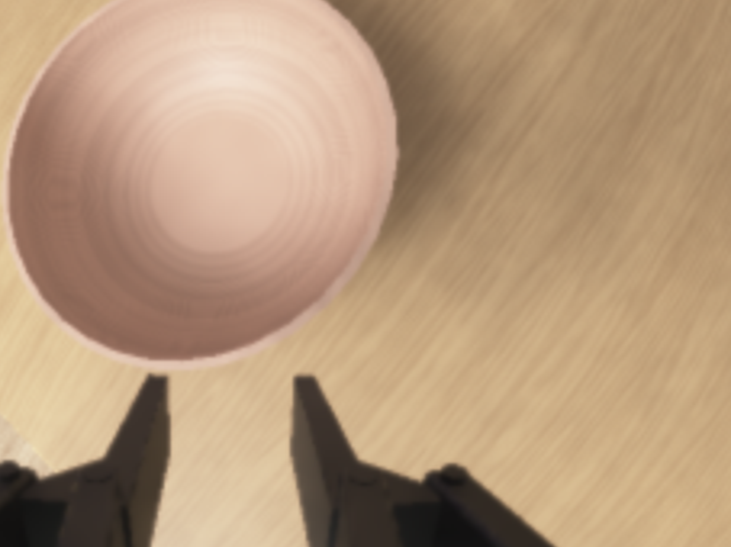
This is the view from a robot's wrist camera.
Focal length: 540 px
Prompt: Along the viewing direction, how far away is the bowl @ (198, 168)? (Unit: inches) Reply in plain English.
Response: About 8.5 inches.

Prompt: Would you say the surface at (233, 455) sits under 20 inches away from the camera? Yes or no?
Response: Yes

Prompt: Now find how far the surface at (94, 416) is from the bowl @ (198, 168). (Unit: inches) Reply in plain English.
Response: That's roughly 4.7 inches.

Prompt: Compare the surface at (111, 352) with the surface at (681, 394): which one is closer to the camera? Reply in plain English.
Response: The surface at (111, 352).

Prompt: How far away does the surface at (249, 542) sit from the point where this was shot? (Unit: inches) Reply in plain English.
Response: 8.0 inches or so.

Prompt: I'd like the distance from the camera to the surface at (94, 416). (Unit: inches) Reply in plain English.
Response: Roughly 8.4 inches from the viewpoint.

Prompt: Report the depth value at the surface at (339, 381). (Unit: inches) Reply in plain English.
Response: I'd estimate 8.2 inches.

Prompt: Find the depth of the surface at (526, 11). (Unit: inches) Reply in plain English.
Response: Around 8.6 inches.

